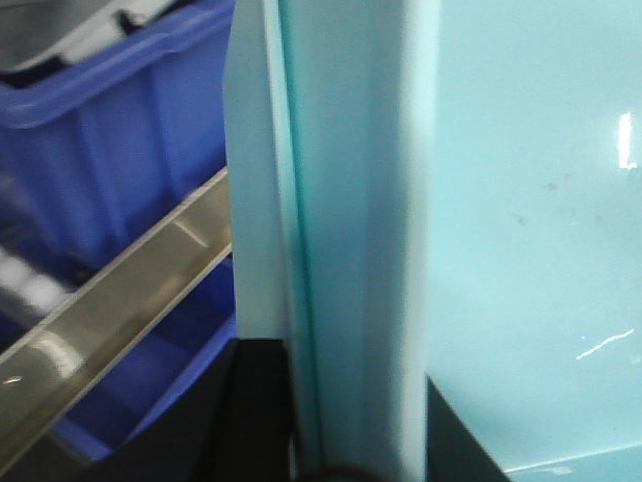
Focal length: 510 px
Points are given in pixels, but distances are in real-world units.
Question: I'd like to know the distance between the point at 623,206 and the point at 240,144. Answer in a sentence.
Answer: The distance is about 5.7in.

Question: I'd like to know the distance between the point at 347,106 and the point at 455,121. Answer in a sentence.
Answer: The distance is about 3.3in.

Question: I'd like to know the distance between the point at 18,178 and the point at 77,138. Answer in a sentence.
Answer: The distance is about 2.5in.

